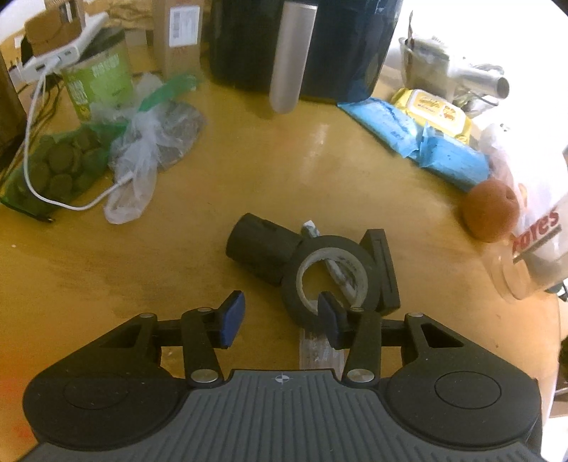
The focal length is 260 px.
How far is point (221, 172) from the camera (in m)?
0.253
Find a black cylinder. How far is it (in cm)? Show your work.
Position in the image: (262, 246)
Endpoints: (231, 231), (288, 261)
Apparent size = √((288 - 231)² + (261 - 231)²) = 64 px
True size ≈ 4.6 cm
Depth = focal length · true size / apparent size = 260 · 4.6 / 64 = 18.7 cm
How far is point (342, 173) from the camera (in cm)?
27.6
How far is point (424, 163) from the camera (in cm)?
28.8
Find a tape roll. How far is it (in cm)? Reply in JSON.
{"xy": [331, 279], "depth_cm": 21.5}
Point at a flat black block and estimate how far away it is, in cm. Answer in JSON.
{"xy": [383, 274], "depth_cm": 19.0}
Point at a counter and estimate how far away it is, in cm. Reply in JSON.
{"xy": [220, 227], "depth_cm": 22.4}
